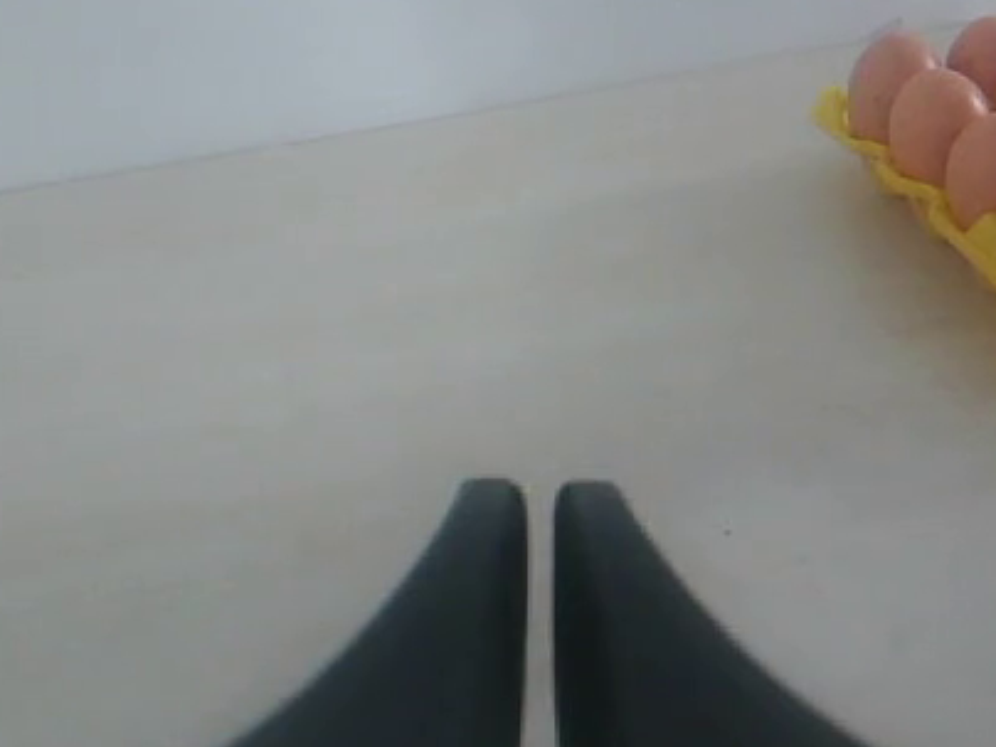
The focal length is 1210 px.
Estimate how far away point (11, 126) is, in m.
0.643
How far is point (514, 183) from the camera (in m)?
0.608
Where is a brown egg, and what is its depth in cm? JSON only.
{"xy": [896, 57], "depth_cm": 50.6}
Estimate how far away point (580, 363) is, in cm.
46.7
